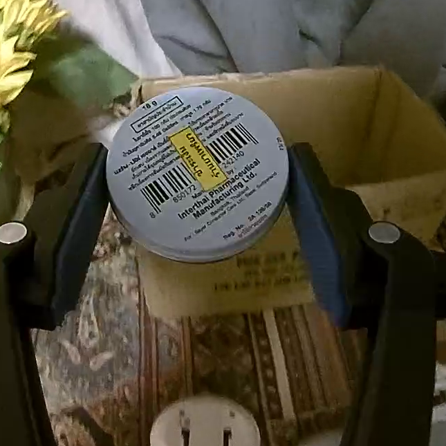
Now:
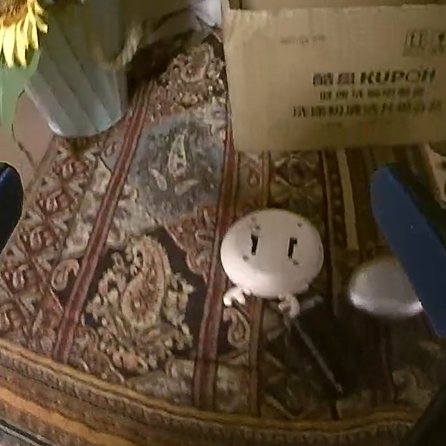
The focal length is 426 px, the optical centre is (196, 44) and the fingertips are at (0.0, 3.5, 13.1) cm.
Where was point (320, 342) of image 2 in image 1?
out of view
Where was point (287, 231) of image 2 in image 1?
[219, 422]
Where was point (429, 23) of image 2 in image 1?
[373, 199]
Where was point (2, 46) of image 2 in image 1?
out of view
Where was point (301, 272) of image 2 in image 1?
out of view
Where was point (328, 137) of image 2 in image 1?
[254, 303]
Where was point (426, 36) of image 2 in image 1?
[369, 211]
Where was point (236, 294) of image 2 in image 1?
out of view
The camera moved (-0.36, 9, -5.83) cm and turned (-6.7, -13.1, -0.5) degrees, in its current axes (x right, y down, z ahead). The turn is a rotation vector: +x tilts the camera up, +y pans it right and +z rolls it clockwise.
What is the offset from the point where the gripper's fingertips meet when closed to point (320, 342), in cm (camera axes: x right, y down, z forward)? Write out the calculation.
Match in image 1: out of view, so can't triangulate
Depth by eye ≈ 21.7 cm
Right of the camera ≈ 8.0 cm
Down from the camera ≈ 19.3 cm
From the fingertips = (right, down, depth) − fingertips = (8.0, 19.3, 21.7) − (0.0, 3.5, 13.1) = (8.0, 15.8, 8.6) cm
Between the fingers? no
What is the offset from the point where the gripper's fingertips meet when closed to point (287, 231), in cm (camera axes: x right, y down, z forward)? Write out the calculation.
Match in image 1: (219, 422)
Lens distortion: too large to triangulate
Depth by eye ≈ 26.8 cm
Right of the camera ≈ 6.2 cm
Down from the camera ≈ 12.9 cm
From the fingertips = (right, down, depth) − fingertips = (6.2, 12.9, 26.8) − (0.0, 3.5, 13.1) = (6.2, 9.4, 13.7) cm
Between the fingers? no
